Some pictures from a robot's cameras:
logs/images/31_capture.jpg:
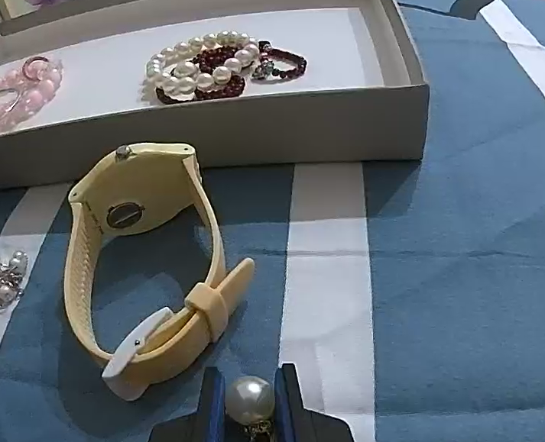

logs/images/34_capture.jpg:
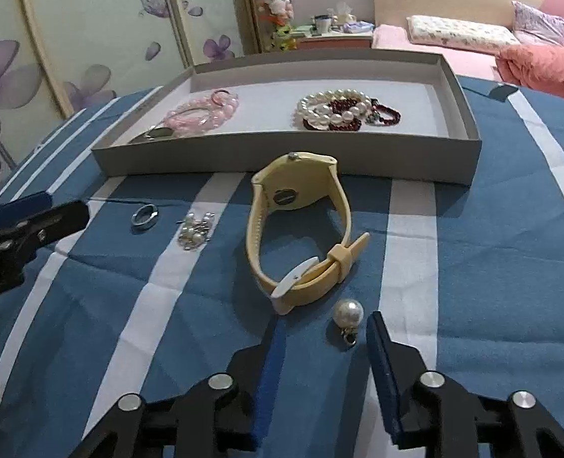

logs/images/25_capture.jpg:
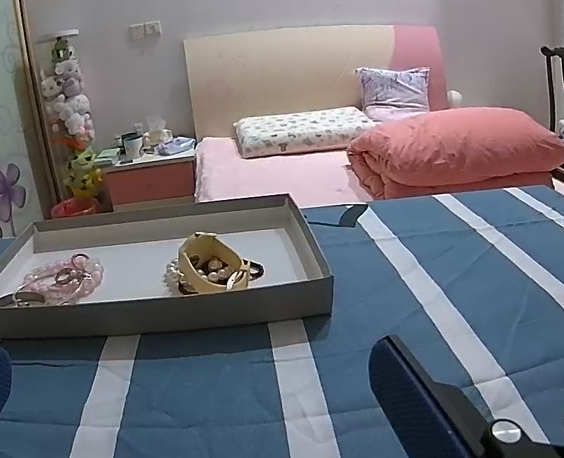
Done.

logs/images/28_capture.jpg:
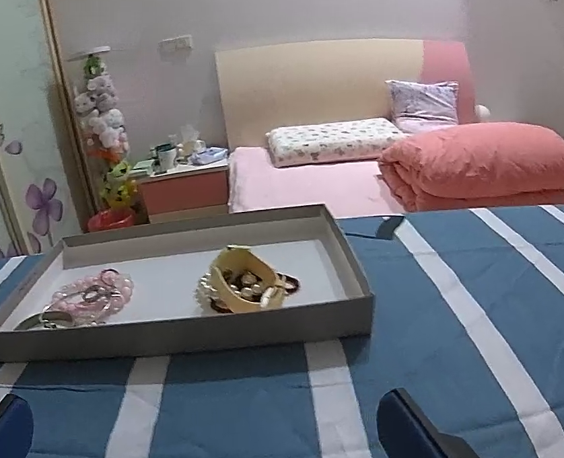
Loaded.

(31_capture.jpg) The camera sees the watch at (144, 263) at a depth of seven inches.
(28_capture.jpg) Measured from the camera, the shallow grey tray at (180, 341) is twelve inches away.
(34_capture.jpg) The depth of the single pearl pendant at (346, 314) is five inches.
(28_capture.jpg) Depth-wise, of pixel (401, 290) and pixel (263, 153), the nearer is pixel (401, 290).
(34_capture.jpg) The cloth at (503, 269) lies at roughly five inches from the camera.
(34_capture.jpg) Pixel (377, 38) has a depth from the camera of fifty-eight inches.
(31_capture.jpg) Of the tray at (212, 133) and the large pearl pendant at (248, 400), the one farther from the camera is the tray.
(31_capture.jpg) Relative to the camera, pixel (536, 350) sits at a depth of five inches.
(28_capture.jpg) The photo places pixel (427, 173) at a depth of forty-six inches.
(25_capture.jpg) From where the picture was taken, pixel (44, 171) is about eighty-five inches away.
